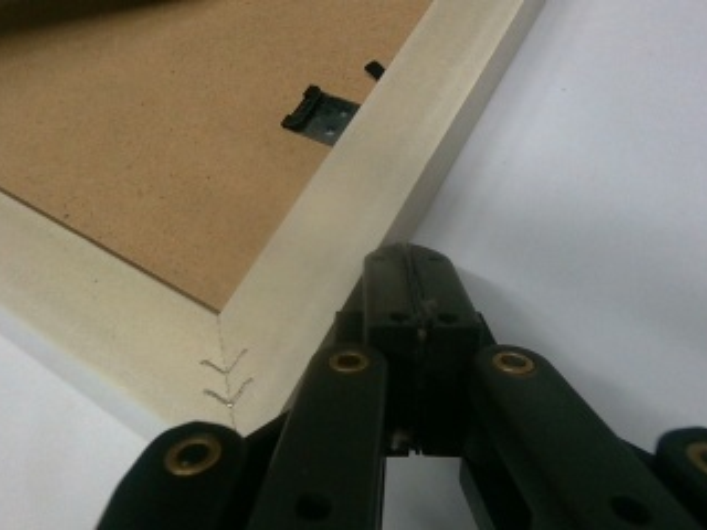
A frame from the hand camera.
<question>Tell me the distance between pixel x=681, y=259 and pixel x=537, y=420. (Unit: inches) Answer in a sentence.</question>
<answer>I'd say 3.0 inches.</answer>
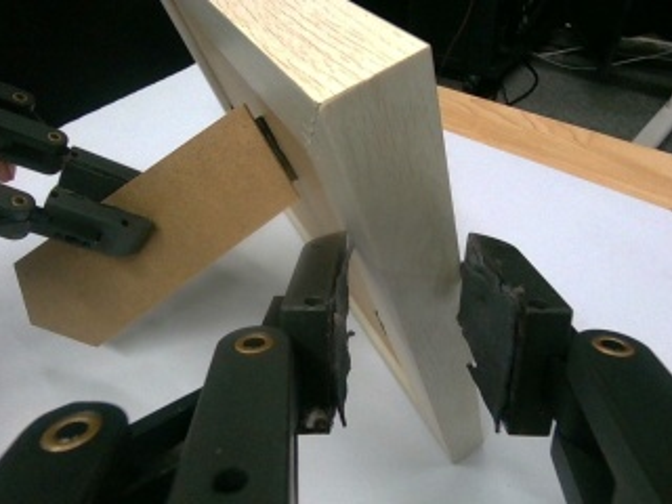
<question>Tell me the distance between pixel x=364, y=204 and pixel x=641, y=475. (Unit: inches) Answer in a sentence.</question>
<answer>I'd say 2.3 inches.</answer>
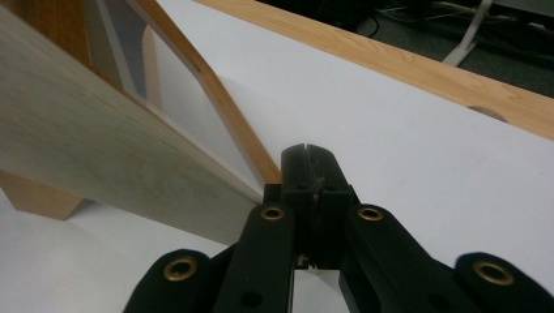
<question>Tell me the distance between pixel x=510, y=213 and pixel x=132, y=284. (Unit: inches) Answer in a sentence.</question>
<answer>I'd say 10.9 inches.</answer>
